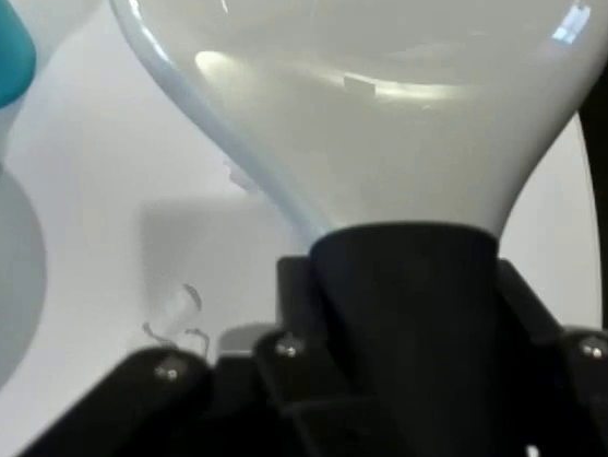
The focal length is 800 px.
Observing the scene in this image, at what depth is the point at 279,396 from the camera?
0.111 m

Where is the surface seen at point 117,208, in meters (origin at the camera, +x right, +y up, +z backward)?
(-0.107, 0.012, -0.450)

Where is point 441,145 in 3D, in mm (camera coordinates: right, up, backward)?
(26, 16, -157)

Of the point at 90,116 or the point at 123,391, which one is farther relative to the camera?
the point at 90,116

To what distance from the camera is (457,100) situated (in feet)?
0.523

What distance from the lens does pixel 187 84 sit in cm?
16.0

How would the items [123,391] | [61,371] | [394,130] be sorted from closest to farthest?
[123,391] < [394,130] < [61,371]

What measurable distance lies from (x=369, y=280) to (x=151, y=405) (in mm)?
49

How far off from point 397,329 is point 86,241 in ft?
1.119

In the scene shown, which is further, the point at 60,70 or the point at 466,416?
the point at 60,70

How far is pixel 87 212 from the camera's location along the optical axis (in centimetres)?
45.1

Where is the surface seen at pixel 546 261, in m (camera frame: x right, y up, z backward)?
(0.127, -0.017, -0.432)

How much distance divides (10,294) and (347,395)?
0.377 meters

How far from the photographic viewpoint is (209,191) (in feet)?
1.477

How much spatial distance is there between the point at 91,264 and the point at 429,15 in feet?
1.061

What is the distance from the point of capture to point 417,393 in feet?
0.426

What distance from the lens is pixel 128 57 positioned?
18.45 inches

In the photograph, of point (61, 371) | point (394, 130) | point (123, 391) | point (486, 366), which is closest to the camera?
point (123, 391)

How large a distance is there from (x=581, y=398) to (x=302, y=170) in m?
0.068

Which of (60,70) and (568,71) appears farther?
(60,70)

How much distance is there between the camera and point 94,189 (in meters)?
0.453

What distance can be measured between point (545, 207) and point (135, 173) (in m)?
0.226

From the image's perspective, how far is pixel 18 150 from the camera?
459 millimetres
